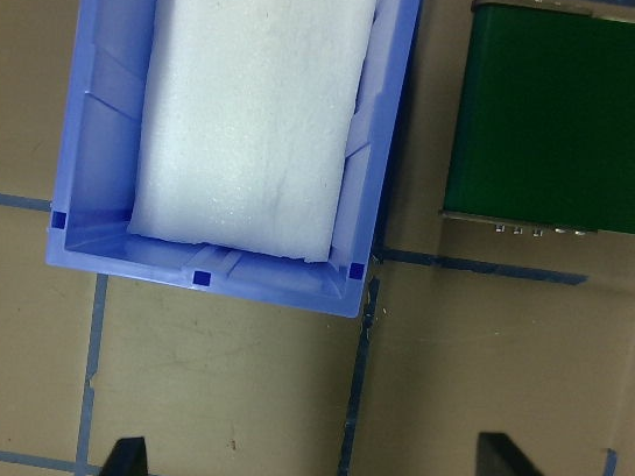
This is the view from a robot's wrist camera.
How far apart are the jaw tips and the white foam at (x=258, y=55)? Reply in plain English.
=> The fingertips are 346 mm from the white foam at (x=258, y=55).
